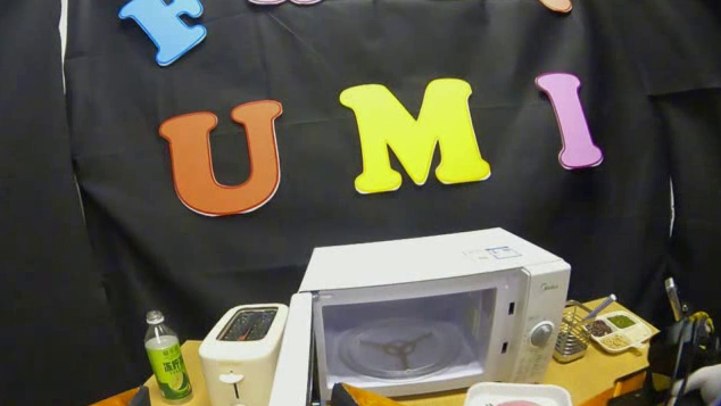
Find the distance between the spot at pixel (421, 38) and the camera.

0.870 m

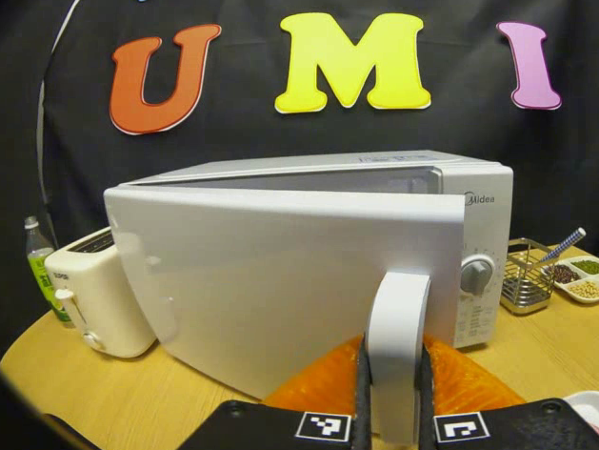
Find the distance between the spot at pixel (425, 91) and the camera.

0.584 m

